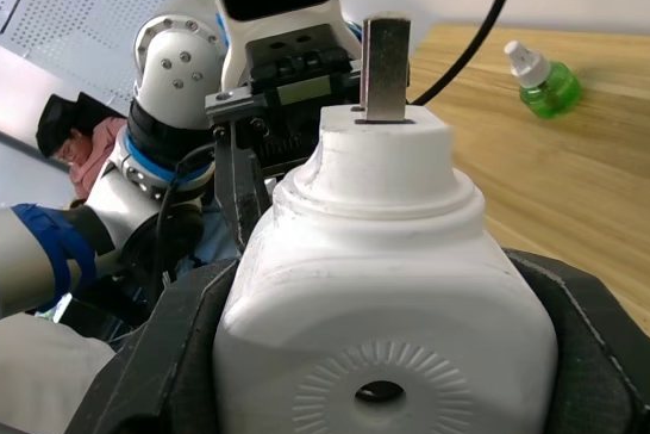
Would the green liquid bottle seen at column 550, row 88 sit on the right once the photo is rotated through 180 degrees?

No

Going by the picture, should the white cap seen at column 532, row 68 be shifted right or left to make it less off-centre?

Left

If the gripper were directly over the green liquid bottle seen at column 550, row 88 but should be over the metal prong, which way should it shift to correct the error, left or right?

Left

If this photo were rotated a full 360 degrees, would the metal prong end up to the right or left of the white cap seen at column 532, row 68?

Left

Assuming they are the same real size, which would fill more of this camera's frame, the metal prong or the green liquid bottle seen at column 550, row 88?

The metal prong

